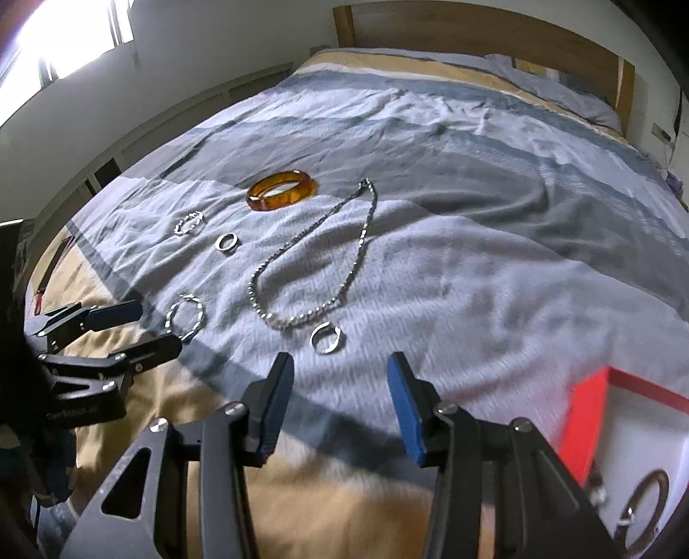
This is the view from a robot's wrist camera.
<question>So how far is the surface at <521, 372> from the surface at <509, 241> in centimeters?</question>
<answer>11.2</answer>
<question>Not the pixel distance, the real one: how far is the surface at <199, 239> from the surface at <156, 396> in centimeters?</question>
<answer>15.9</answer>
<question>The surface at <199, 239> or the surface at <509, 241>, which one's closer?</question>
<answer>surface at <509, 241></answer>
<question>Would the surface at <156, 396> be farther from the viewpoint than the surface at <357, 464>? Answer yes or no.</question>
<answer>yes</answer>
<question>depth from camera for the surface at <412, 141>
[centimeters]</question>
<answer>31.8</answer>
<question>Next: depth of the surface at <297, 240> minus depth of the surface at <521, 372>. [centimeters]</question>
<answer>8.6</answer>
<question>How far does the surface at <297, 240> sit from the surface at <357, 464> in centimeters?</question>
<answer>16.9</answer>
